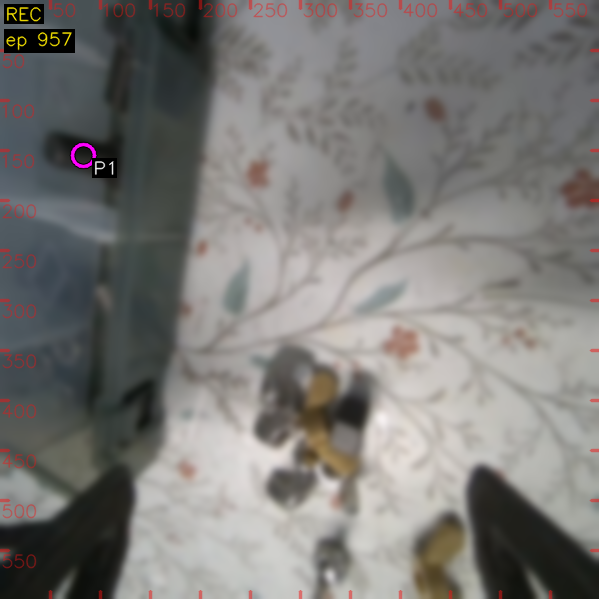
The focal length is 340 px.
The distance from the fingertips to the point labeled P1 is 17.0 centimeters.
